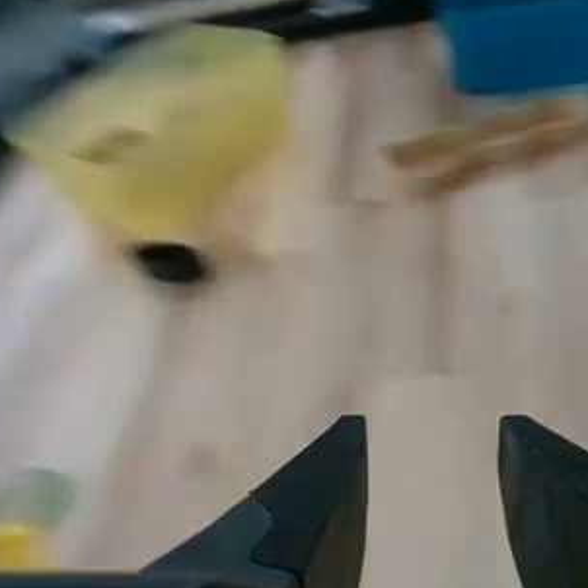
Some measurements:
Query: Quick check: width of the translucent yellow tray at (148, 137)?
(A) 0.196 m (B) 0.346 m
Result: A
Query: Tell me the distance from the viewpoint to the blue basket.
(A) 0.829 m (B) 1.504 m (C) 0.457 m
Result: C
